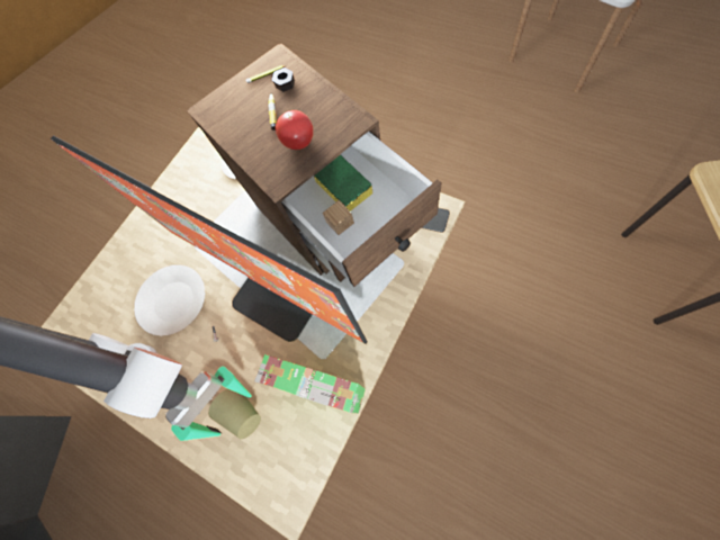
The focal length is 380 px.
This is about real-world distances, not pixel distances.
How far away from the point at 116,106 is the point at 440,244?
2285mm

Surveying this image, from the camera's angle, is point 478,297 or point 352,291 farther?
point 478,297

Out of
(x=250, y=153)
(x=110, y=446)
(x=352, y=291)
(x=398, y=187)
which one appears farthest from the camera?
(x=110, y=446)

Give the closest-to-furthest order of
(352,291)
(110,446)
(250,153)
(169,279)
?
(250,153) → (352,291) → (169,279) → (110,446)

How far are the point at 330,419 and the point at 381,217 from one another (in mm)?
495

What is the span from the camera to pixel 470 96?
200.0 centimetres

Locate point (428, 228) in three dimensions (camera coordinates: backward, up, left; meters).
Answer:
(-1.056, 0.114, -0.189)

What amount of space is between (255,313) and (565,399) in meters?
1.185

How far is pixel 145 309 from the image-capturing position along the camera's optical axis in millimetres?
1062

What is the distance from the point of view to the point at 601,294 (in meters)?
1.553

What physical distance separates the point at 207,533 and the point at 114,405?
3.767 feet

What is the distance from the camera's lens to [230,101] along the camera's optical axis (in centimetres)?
79.8

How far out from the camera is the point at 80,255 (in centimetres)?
192.5

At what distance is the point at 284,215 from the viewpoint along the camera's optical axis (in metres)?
0.737

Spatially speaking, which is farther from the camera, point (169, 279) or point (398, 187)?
point (169, 279)

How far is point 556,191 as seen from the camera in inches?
68.59

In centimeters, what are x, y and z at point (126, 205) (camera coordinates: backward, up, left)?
(-200.7, 34.1, 123.0)

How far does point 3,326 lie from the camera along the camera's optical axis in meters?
0.564

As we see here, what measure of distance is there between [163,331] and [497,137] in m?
1.697

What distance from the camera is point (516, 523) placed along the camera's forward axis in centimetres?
130.7

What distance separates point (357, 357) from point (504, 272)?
0.944 meters

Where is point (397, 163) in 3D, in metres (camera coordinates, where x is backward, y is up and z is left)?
(-0.744, 0.208, -0.074)
